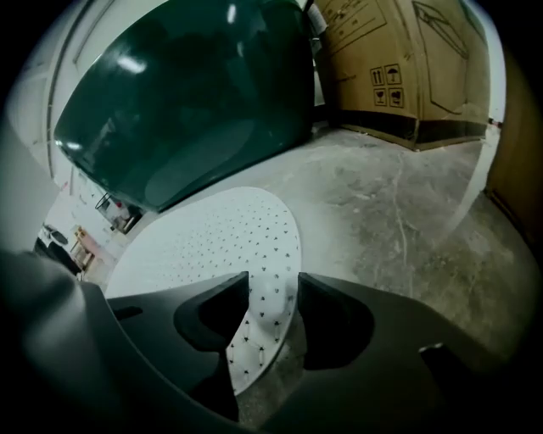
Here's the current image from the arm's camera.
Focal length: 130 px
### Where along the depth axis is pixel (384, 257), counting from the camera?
Maybe 95 millimeters.

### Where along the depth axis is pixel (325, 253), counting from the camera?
Maybe 124 millimeters.

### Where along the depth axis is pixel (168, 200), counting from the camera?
Maybe 408 millimeters.

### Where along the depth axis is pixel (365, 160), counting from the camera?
Maybe 211 millimeters.

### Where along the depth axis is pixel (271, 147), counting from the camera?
Maybe 371 millimeters.

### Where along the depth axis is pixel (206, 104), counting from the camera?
Maybe 241 millimeters.

